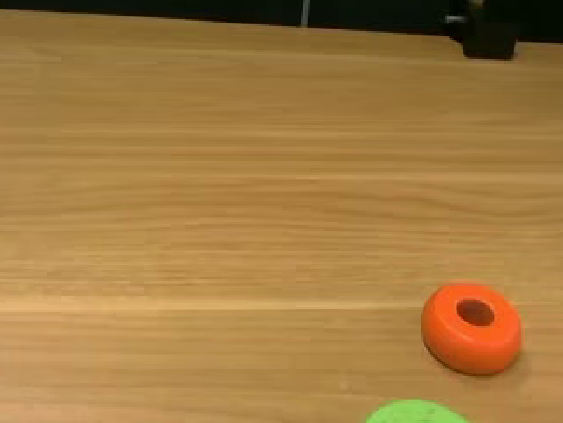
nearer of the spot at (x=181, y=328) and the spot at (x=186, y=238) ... the spot at (x=181, y=328)
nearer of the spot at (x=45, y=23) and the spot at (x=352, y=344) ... the spot at (x=352, y=344)
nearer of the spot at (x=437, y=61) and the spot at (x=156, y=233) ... the spot at (x=156, y=233)
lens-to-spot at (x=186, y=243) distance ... 0.347 meters
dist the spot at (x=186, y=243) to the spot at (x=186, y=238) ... 0.005 meters
